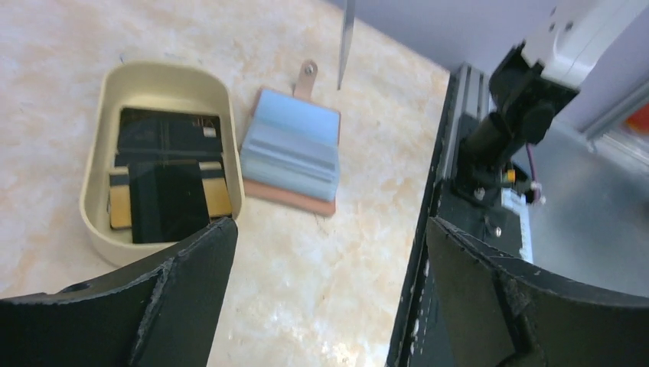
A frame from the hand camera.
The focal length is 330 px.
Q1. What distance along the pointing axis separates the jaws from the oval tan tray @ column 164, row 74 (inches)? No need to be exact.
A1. approximately 8 in

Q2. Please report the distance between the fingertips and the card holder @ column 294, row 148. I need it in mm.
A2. approximately 190 mm

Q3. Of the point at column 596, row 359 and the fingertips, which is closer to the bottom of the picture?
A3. the point at column 596, row 359

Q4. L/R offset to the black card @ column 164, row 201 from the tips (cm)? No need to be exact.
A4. 13 cm to the left

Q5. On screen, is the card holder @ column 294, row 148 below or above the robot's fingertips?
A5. above

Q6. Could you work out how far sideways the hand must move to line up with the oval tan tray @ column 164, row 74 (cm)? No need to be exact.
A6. 16 cm to the left

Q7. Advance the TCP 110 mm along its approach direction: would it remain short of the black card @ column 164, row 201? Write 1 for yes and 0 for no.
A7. 0

